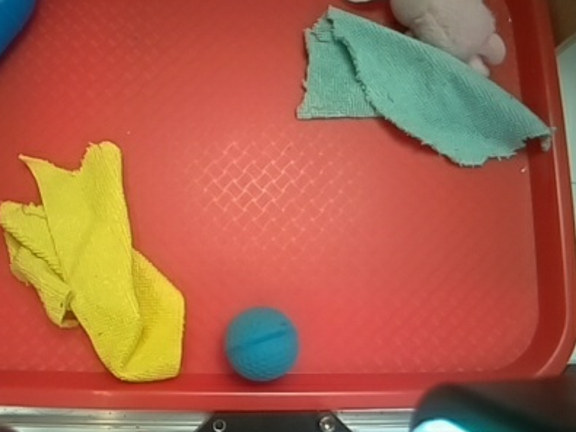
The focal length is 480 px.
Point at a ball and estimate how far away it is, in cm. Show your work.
Location: (261, 339)
Edge pixels: (225, 345), (298, 345)
Size in pixels = 298 − 225 = 73 px
Physical size ≈ 3.9 cm
Depth = focal length × physical size / size in pixels = 480 × 3.9 / 73 = 25.6 cm
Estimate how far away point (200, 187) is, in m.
0.288
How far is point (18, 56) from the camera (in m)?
0.290
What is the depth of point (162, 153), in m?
0.289
